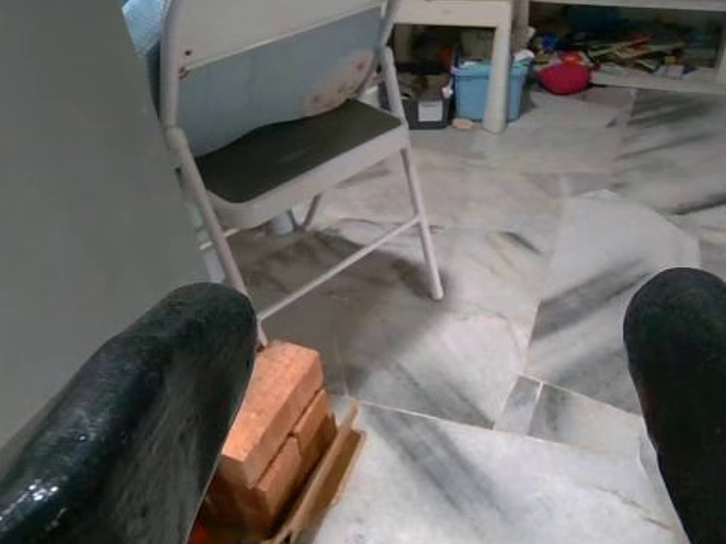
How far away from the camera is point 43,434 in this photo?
61 mm

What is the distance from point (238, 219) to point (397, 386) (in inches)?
16.39

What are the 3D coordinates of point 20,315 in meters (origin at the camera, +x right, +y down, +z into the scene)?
(-0.271, 0.035, 0.494)

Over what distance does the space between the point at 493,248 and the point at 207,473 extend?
1.363 m

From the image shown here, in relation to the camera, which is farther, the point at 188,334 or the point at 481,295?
the point at 481,295

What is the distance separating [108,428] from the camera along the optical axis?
62mm

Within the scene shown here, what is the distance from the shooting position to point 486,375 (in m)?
1.091

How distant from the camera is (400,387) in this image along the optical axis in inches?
42.61

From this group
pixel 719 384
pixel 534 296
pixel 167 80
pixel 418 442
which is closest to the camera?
pixel 719 384

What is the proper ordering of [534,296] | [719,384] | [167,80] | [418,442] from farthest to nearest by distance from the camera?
[534,296], [418,442], [167,80], [719,384]

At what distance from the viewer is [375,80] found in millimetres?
1115

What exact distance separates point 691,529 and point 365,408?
987mm

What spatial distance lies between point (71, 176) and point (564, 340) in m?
0.907

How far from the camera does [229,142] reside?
97.0cm

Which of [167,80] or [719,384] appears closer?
[719,384]

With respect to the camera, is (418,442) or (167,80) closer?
(167,80)

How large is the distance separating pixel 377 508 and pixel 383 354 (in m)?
0.322

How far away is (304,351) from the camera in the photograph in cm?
90.8

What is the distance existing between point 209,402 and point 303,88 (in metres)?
0.960

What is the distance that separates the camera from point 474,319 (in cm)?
121.7

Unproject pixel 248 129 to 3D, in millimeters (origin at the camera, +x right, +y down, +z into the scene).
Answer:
(-180, -224, 982)

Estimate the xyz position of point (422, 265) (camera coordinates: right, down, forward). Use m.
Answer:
(0.133, -0.014, 1.371)

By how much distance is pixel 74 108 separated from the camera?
0.532m
